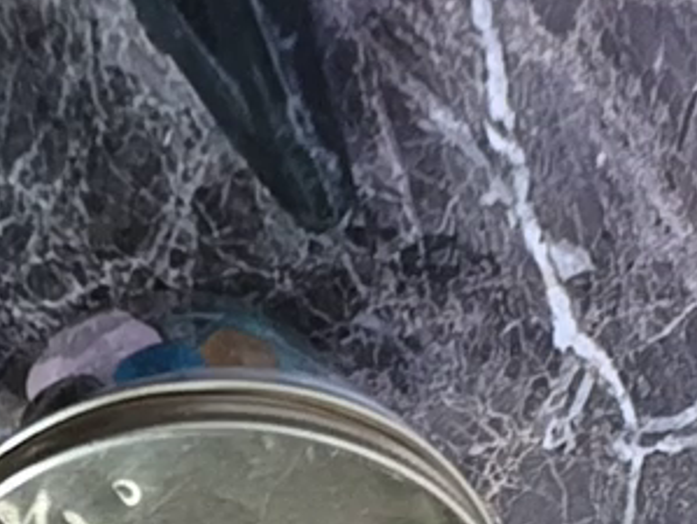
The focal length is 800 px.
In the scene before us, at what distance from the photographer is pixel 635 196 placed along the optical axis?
0.19m

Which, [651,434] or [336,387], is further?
[651,434]

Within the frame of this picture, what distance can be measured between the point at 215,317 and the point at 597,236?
3.72 inches

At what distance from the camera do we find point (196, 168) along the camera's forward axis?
14.8 centimetres

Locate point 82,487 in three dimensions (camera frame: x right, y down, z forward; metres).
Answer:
(-0.029, 0.026, 0.083)

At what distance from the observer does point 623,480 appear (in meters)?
0.20

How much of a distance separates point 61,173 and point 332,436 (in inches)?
3.15

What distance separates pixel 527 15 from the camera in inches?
6.57

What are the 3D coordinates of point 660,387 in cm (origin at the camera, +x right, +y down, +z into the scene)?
(8.3, 3.3, 20.0)

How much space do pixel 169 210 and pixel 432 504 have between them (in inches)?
3.18

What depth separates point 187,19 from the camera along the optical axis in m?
0.11

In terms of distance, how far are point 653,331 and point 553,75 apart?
7.1 cm

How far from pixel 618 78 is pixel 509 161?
0.04 m

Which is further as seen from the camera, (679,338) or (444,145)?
(679,338)

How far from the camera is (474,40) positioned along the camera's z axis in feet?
0.54

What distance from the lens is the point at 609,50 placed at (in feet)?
0.58

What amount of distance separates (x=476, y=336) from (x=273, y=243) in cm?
5.2

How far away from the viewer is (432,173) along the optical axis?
165 mm

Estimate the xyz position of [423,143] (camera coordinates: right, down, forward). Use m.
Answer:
(0.016, -0.024, 0.163)

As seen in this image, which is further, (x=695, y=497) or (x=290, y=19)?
(x=695, y=497)

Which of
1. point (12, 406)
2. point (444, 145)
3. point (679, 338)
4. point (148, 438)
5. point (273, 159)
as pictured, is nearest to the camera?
point (148, 438)

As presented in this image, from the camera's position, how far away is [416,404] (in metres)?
0.17

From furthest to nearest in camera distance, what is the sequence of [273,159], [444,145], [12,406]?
[444,145]
[12,406]
[273,159]
